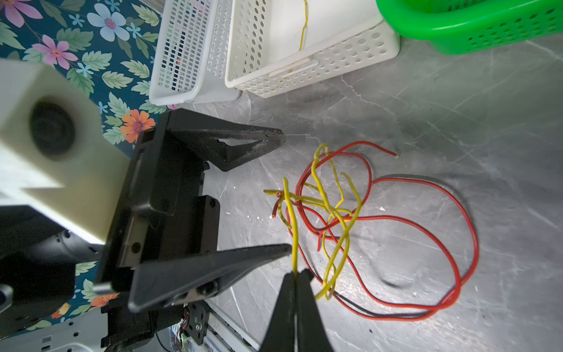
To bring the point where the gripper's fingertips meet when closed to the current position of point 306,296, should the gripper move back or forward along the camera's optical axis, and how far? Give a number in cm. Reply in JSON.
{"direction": "back", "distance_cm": 2.0}

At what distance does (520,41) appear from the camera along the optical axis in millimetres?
174

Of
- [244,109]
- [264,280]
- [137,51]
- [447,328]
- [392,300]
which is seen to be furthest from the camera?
[137,51]

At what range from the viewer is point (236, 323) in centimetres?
35.6

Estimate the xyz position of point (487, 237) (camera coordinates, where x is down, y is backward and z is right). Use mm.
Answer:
(56, -177, 177)

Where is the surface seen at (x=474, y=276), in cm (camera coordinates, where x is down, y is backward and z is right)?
(8.9, -17.9, 16.7)

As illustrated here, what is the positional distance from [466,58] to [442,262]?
0.634 feet

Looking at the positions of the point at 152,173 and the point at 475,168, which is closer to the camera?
the point at 152,173

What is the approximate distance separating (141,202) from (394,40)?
0.871 feet

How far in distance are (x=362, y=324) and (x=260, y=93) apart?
353 mm

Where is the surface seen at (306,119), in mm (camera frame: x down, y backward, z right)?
(-78, -317, 26)

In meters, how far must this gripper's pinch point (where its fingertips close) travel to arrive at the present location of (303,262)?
0.21

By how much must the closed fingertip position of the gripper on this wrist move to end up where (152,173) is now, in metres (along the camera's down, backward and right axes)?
(-0.050, -0.030, -0.089)

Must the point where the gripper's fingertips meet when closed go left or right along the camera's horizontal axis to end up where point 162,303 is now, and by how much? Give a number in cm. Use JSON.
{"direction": "left", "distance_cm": 7.4}

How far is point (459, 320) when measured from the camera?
0.18m

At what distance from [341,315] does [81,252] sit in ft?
0.86

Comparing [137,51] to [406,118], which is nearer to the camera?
[406,118]

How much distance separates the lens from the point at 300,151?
317mm

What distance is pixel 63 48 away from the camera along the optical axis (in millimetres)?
510

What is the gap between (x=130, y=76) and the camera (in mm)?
617

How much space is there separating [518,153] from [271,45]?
38.3cm

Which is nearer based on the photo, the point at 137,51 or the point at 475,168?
the point at 475,168

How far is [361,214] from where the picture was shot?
24.6cm

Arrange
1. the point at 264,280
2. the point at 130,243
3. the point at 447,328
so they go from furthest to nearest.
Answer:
the point at 264,280, the point at 447,328, the point at 130,243

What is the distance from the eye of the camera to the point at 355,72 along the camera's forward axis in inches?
10.83

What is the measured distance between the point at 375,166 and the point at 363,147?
28 mm

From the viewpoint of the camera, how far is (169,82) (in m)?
0.51
